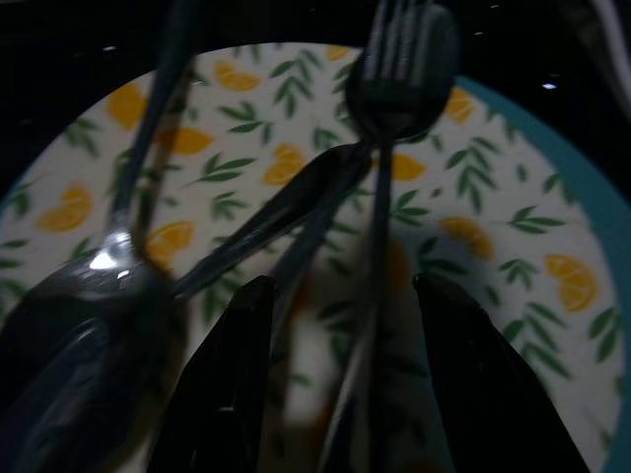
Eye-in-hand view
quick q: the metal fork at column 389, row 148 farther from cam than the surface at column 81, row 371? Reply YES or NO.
YES
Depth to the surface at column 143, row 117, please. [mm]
138 millimetres
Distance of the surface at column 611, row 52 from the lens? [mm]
200 millimetres
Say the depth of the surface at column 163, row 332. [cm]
10.8 centimetres
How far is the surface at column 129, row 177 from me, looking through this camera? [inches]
5.0 inches
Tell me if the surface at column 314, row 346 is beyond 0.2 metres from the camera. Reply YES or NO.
NO
